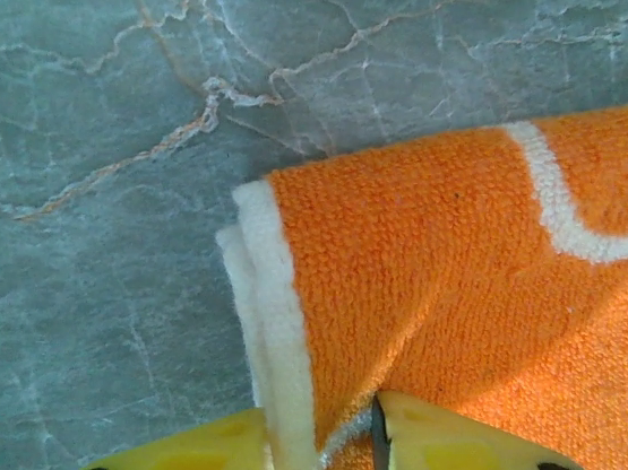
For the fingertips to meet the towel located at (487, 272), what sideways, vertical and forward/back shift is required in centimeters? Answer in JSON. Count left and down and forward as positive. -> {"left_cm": -3.3, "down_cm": -2.9, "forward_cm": 1.0}
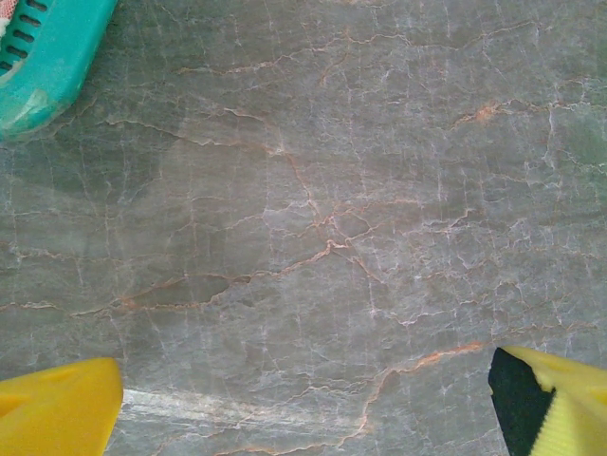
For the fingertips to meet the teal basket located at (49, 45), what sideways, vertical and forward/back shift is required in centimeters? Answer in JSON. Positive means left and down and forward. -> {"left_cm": 12.0, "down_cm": -7.4, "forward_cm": 12.2}
